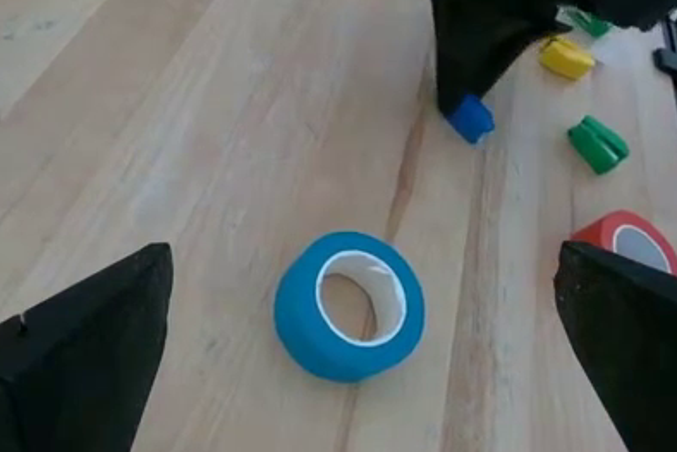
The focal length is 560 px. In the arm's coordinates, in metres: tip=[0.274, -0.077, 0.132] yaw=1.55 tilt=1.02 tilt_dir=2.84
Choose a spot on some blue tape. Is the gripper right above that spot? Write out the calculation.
Blue tape: at (349, 301)
Spot straight below the gripper: (187, 399)
Error right in the picture ≈ 0.069 m
Error up in the picture ≈ 0.048 m
Picture right, in the arm's axes = (cos(yaw), sin(yaw)) = (cos(1.55), sin(1.55)) = (0.021, 1.000)
Picture up, in the arm's axes = (-sin(yaw), cos(yaw)) = (-1.000, 0.021)
Move = error right * picture right + error up * picture up = 0.069 * (0.021, 1.000) + 0.048 * (-1.000, 0.021) = (-0.047, 0.070) m
Goal = tip + move = (0.274, -0.077) + (-0.047, 0.070) = (0.227, -0.007) m
Length of the move = sqrt((-0.047)^2 + 0.070^2) = 0.084 m
Lined up (within 0.02 m)? 0.084 >= 0.02, so no
